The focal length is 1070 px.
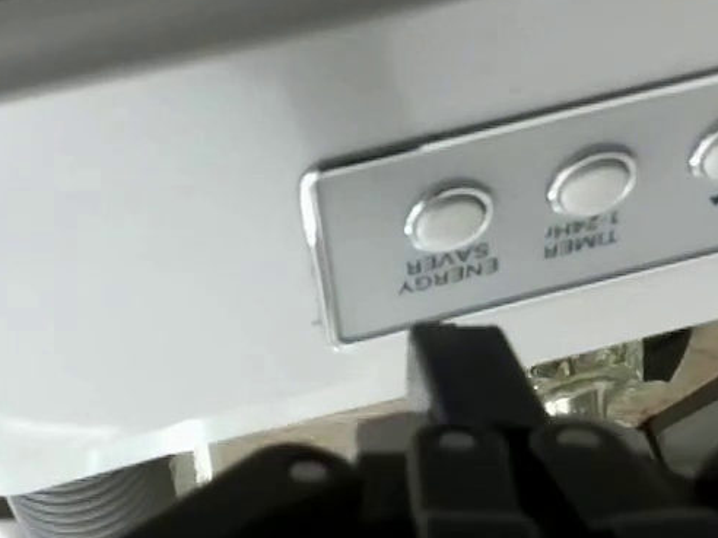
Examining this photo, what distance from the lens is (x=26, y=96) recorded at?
5.81 inches

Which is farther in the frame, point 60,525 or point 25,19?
point 60,525

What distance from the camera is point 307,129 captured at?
16.4cm

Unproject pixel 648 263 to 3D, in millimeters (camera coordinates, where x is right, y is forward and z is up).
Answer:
(55, 209, 1)

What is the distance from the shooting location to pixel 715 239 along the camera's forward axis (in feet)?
0.684

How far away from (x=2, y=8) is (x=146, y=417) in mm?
88

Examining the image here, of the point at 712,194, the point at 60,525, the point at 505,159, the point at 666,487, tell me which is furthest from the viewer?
the point at 60,525

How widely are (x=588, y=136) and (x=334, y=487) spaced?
0.087m

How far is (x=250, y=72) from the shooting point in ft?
0.503

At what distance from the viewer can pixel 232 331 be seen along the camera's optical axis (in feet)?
0.639

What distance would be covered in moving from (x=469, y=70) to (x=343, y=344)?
0.064 m

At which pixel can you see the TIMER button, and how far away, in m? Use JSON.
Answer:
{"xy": [591, 185], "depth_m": 0.187}

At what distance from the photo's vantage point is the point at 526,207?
18.9 centimetres

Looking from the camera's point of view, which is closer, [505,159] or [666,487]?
[666,487]

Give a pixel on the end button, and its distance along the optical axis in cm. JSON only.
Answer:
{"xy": [451, 222], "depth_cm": 18.5}

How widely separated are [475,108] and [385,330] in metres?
0.053

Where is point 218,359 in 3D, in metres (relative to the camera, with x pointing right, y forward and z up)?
(-0.027, 0.199, -0.017)

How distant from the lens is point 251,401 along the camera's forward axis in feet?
0.694

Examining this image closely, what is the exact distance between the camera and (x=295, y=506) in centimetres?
11.3
